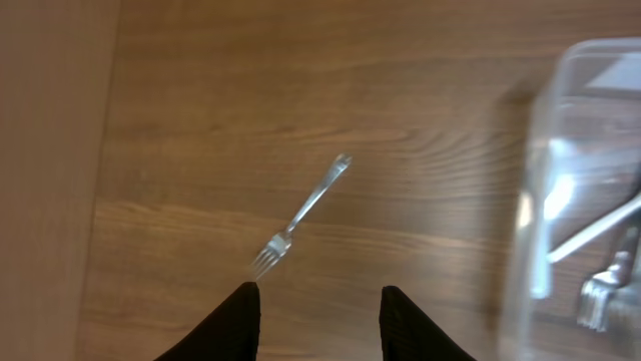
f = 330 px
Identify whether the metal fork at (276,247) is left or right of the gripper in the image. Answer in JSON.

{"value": "left"}

